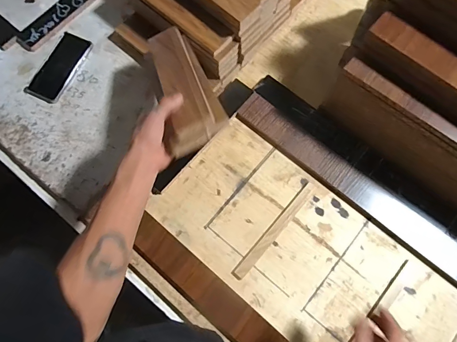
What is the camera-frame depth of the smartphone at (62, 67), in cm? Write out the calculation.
Opposite edges: (81, 37), (38, 98)
Actual span across the line of sight ≈ 16.7 cm
Span in the image = sqrt((81 - 38)^2 + (98 - 37)^2) = 75 px
Focal length ≈ 350 px
Depth = focal length * actual span / span in the image = 350 * 16.7 / 75 = 77.9 cm
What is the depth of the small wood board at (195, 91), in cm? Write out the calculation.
Opposite edges: (148, 39), (204, 145)
Actual span across the line of sight ≈ 20.6 cm
Span in the image = sqrt((204 - 148)^2 + (145 - 39)^2) = 120 px
Depth = focal length * actual span / span in the image = 350 * 20.6 / 120 = 60.1 cm
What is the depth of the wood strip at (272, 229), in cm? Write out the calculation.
Opposite edges: (313, 184), (235, 277)
Actual span across the line of sight ≈ 23.6 cm
Span in the image = sqrt((313 - 235)^2 + (277 - 184)^2) = 121 px
Depth = focal length * actual span / span in the image = 350 * 23.6 / 121 = 68.3 cm
